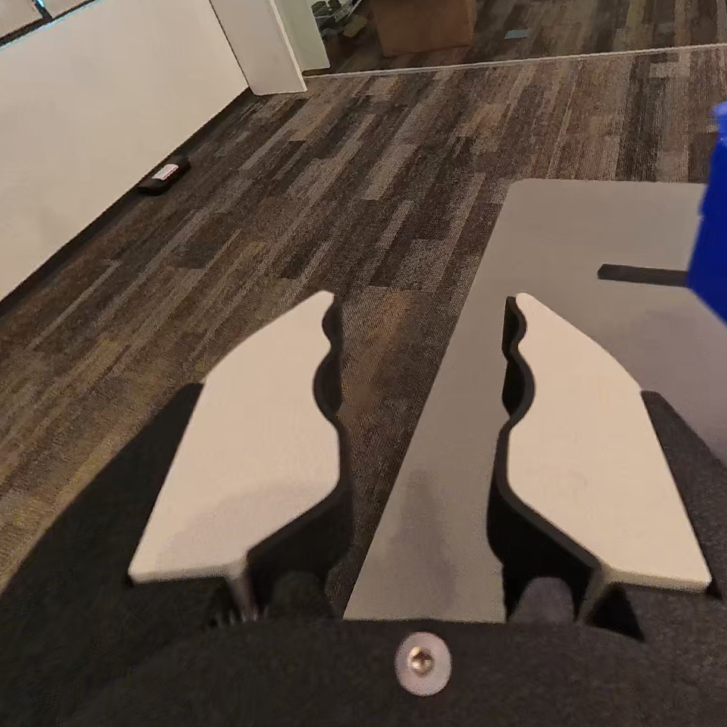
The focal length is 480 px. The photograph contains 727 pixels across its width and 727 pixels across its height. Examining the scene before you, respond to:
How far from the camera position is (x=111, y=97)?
94.85 inches

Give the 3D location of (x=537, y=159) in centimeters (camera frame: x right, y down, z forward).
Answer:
(73.2, -85.7, 185.0)

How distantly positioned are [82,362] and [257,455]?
2.03m

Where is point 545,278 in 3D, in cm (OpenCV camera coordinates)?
(20.5, -9.8, 50.5)

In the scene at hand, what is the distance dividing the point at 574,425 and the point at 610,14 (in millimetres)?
3537

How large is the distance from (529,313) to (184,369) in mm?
1691

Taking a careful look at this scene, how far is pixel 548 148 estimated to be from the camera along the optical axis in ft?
6.15

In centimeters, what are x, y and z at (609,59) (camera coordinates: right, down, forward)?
(127.6, -158.0, 220.5)

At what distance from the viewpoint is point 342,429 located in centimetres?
8.5

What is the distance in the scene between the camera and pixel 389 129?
2.35m

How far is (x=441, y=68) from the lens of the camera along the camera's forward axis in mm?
2672

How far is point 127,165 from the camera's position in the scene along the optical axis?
2544 millimetres

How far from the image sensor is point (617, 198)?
54.5cm

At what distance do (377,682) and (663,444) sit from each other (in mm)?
58

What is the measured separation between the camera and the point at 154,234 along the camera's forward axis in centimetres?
231.9

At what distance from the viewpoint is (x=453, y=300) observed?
4.947ft
